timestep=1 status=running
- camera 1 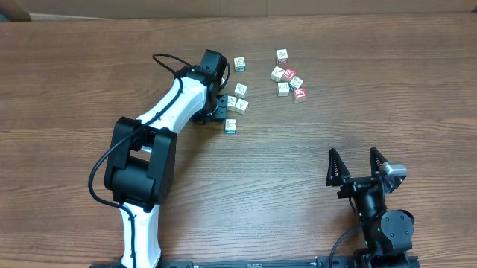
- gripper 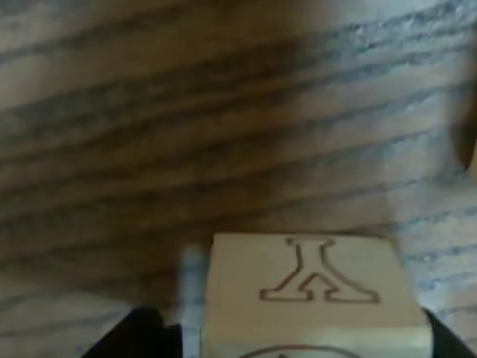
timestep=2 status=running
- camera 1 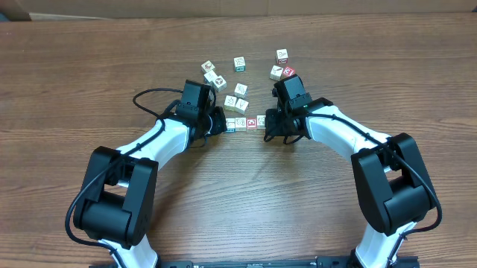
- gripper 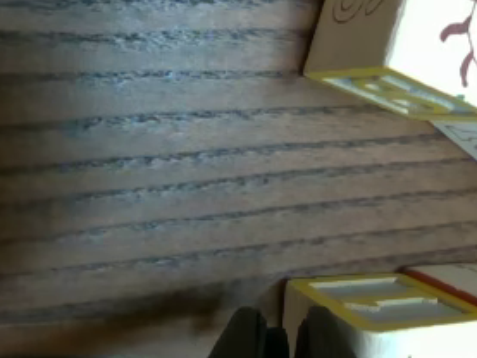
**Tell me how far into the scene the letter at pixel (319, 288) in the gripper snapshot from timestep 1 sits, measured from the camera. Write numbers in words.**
Eight centimetres

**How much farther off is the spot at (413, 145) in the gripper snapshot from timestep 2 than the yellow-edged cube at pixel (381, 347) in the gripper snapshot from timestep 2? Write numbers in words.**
Three centimetres

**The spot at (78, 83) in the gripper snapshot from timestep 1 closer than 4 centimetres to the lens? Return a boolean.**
False

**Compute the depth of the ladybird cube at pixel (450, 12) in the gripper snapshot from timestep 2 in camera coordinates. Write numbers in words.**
Nine centimetres

